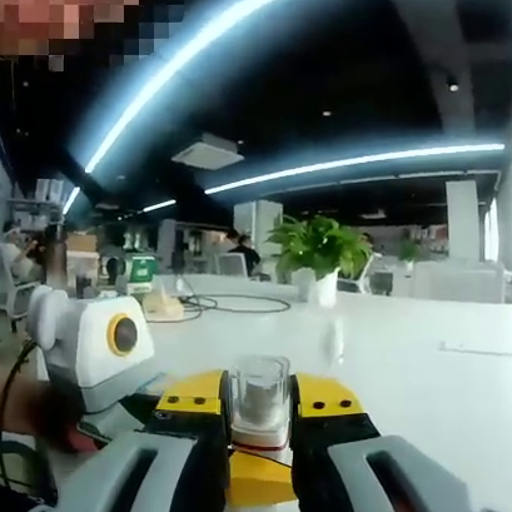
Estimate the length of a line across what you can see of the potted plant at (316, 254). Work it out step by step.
Real size ≈ 27.0 cm
Opposite edges: (278, 224), (338, 272)
Apparent size = √((338 − 278)² + (272 − 224)²) = 77 px
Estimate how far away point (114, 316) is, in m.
0.14
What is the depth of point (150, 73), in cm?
205.6
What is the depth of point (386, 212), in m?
4.86
